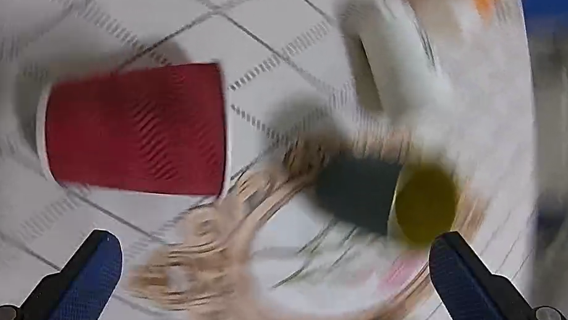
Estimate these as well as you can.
The physical width of the red paper cup comes out to 0.067 meters.
From the look of it, the red paper cup is 0.192 meters from the camera.
